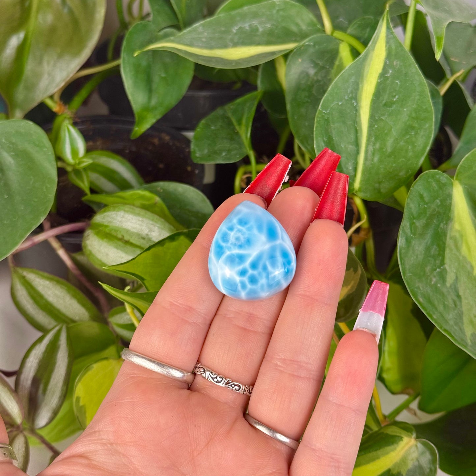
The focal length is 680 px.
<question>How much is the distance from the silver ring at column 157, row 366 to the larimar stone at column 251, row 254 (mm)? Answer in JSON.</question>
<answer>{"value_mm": 39}</answer>
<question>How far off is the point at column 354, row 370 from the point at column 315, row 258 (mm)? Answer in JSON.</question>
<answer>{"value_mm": 33}</answer>
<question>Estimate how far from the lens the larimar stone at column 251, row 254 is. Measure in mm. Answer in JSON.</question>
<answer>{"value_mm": 181}</answer>
